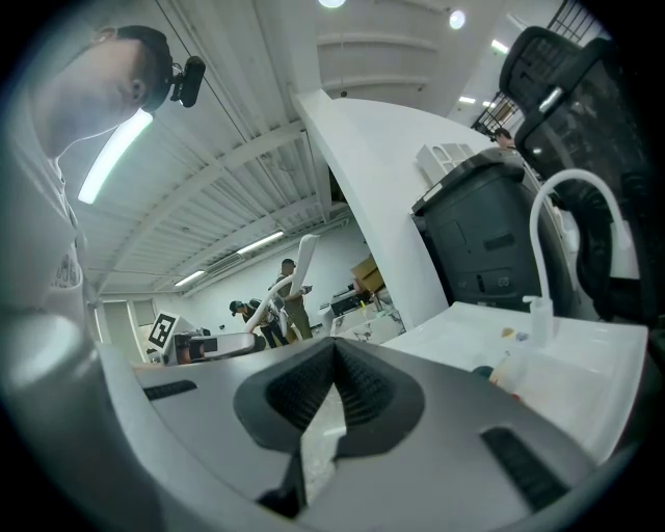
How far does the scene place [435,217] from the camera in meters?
0.68

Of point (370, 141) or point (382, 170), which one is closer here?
point (382, 170)

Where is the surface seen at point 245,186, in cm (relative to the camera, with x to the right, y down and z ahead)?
(-138.2, -123.2, 217.9)

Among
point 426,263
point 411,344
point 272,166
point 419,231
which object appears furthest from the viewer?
point 272,166

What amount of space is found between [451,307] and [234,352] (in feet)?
2.60

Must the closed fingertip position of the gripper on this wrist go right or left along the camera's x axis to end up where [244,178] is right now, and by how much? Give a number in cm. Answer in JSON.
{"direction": "left", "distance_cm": 130.4}

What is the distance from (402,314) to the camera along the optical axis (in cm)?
83.7

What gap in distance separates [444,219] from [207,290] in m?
5.78

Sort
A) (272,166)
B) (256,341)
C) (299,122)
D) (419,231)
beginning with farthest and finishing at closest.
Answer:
1. (272,166)
2. (299,122)
3. (419,231)
4. (256,341)

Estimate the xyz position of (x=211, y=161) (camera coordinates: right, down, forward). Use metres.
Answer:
(-1.332, -1.125, 1.294)

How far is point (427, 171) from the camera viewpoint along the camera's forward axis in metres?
1.70

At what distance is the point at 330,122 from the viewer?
0.87m

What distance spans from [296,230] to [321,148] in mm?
3325

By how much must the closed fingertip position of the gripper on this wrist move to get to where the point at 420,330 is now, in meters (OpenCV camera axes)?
(0.366, 0.223, 0.457)

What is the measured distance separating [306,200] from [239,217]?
1470 mm

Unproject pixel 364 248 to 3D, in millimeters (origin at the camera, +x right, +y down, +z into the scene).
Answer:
(839, -385, 4063)

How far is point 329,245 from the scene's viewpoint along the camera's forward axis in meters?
4.20

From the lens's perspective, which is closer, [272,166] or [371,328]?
[371,328]

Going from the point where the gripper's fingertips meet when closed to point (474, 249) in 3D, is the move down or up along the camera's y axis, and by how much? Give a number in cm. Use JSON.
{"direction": "up", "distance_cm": 11.0}

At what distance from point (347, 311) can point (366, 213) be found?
4.675 feet

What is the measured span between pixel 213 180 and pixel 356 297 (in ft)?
7.64

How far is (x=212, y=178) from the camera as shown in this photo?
1.48 meters

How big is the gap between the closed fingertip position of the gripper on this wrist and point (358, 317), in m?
1.24

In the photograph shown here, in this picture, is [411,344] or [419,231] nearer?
[411,344]

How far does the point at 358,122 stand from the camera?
1.83 m

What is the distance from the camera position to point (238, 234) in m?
3.38

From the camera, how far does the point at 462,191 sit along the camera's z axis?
48.2cm
